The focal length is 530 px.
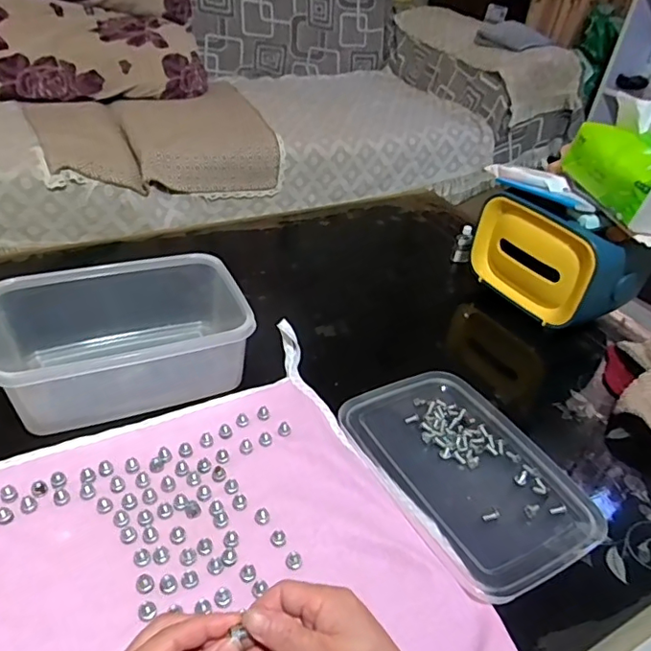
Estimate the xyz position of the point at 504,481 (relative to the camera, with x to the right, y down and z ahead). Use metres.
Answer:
(0.172, 0.151, 0.503)

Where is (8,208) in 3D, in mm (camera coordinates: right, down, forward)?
(-659, -239, 1129)

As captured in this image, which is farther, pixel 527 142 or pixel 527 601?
pixel 527 142

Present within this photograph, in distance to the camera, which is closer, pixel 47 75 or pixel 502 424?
pixel 502 424

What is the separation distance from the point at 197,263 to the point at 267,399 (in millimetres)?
178

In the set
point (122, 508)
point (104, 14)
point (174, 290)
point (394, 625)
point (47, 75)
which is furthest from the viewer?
point (104, 14)

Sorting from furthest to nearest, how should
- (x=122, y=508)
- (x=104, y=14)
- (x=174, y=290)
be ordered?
1. (x=104, y=14)
2. (x=174, y=290)
3. (x=122, y=508)

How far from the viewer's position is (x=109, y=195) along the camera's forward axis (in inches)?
47.38

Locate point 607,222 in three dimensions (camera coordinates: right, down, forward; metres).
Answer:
(0.335, -0.120, 0.645)

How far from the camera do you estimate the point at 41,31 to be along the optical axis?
57.38 inches

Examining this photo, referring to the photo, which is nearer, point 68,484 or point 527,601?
point 527,601

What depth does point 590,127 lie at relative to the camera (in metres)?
0.670

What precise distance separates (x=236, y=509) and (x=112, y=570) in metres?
0.105

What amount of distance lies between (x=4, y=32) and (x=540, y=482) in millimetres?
1648

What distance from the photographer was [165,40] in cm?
156.4

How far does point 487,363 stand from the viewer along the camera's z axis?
0.804 m

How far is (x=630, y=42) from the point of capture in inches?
87.03

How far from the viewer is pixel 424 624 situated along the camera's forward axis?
15.41 inches

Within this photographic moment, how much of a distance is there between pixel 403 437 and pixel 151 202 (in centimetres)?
95.7

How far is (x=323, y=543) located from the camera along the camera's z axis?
43.3cm

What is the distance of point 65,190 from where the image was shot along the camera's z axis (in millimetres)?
1156

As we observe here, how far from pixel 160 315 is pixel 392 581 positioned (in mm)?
403

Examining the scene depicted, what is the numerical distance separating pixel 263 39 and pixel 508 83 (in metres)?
0.882
